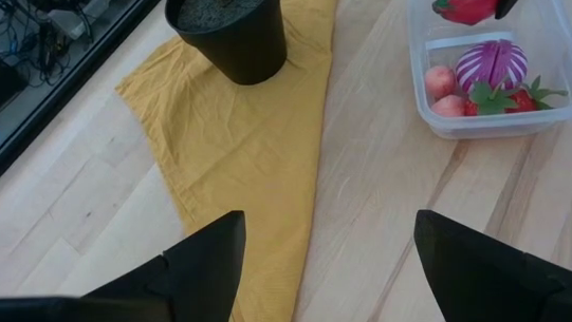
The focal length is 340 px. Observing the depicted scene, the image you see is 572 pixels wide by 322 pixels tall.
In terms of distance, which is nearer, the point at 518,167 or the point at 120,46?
the point at 518,167

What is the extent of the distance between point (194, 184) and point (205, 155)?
0.03 metres

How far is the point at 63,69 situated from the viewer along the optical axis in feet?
6.73

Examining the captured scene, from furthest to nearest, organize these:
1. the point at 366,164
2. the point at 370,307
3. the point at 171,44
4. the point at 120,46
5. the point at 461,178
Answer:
the point at 120,46
the point at 171,44
the point at 366,164
the point at 461,178
the point at 370,307

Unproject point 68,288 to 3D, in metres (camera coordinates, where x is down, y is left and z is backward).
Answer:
(0.128, 0.218, -0.347)

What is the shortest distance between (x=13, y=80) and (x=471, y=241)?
2695 mm

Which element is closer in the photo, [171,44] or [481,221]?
[481,221]

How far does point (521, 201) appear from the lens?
0.26 m

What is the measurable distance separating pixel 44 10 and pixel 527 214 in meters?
2.43

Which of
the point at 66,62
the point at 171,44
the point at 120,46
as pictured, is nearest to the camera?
the point at 171,44

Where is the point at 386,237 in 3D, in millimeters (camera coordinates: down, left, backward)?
(63, -83, -278)

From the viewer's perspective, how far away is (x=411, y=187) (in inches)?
11.45

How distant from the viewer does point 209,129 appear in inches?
15.34

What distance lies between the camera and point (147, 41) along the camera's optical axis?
19.96 inches

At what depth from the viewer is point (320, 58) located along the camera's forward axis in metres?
0.38

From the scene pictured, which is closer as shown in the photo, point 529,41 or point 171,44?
point 529,41

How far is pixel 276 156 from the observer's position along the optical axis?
34.2 centimetres

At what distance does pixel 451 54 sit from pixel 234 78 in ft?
0.77

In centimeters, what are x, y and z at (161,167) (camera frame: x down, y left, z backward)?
(0.7, 13.7, -38.4)

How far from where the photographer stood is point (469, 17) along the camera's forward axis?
0.886 feet

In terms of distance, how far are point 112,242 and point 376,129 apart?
292mm

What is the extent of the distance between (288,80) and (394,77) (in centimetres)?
11.6

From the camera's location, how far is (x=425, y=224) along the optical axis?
97mm
